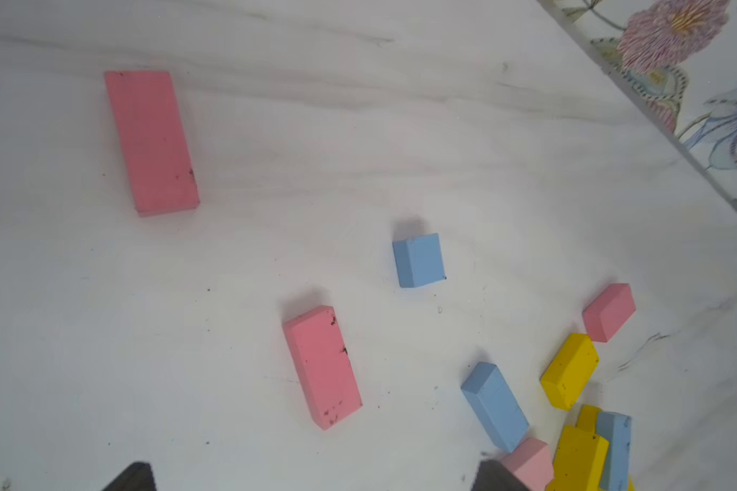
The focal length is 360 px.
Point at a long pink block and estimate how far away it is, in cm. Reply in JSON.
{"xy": [144, 105], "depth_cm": 16.5}
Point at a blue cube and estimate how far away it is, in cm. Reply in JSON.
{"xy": [487, 393], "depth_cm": 26.1}
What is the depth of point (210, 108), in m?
0.193
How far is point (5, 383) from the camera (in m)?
0.154
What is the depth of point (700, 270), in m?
0.454
